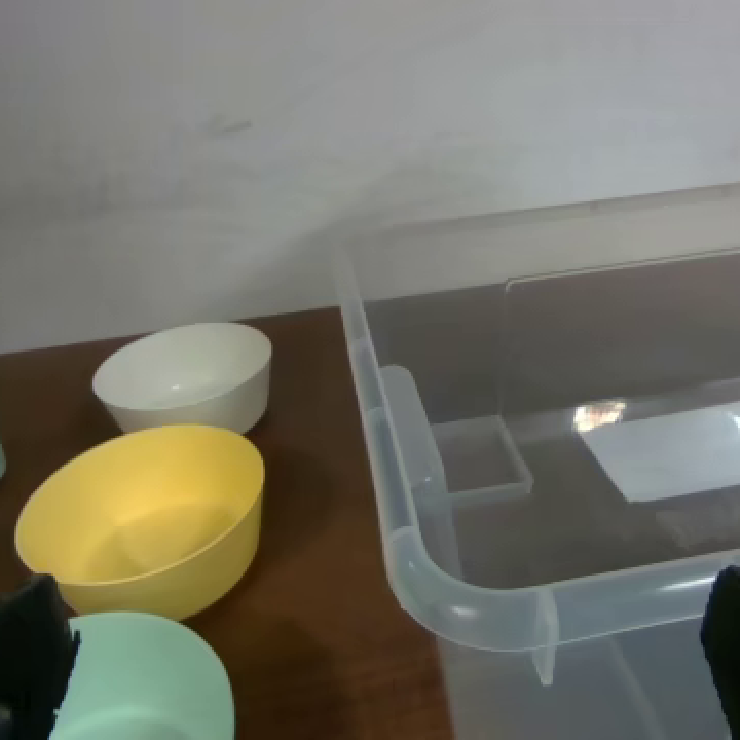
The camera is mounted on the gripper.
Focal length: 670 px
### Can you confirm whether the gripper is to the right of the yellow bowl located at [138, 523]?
Yes

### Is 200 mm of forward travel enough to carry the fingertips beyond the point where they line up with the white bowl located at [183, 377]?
No

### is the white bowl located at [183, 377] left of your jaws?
Yes

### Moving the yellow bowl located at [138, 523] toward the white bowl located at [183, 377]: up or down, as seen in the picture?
Up

